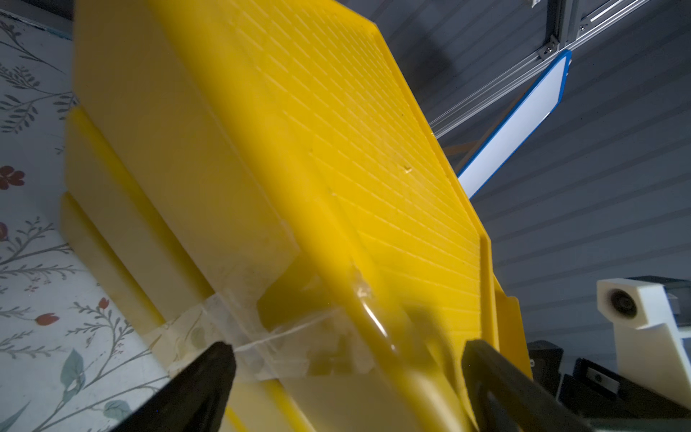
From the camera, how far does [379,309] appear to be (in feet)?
0.215

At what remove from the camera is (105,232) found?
0.130m

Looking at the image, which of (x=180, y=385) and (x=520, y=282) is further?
(x=520, y=282)

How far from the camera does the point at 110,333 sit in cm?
18.3

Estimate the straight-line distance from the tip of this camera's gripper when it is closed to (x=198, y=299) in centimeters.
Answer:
6.8

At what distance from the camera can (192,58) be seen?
6.0cm

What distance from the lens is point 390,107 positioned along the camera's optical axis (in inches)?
5.90

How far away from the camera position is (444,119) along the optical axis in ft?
2.297

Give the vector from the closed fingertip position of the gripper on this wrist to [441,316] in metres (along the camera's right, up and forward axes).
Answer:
(0.043, 0.008, 0.013)

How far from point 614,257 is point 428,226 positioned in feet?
2.140

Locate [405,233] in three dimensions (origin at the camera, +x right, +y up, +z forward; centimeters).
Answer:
(2.6, -0.7, 10.5)

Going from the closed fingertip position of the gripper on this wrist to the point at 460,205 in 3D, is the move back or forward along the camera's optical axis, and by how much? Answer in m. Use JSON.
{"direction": "forward", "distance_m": 0.106}

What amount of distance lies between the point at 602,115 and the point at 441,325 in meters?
0.698

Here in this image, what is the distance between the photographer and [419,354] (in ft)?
0.232

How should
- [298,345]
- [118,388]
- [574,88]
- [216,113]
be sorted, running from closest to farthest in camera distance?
[216,113] < [298,345] < [118,388] < [574,88]

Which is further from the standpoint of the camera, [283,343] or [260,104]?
[283,343]

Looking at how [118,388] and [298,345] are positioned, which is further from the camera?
[118,388]

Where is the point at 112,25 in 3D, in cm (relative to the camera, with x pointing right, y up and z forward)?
(-6.7, 5.2, 7.0)

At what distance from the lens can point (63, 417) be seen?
0.155 m

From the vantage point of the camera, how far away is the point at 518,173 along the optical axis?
2.001 feet

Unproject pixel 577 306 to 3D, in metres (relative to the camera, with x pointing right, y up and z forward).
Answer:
(0.526, -0.191, 0.545)

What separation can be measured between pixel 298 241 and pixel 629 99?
768mm

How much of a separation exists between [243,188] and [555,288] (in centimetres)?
74.4

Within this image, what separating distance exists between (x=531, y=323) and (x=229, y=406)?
2.325 ft

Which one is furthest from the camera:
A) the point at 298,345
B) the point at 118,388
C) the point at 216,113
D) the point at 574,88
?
the point at 574,88

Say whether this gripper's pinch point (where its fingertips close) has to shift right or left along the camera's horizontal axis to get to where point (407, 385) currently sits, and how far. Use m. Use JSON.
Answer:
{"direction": "right", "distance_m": 0.017}
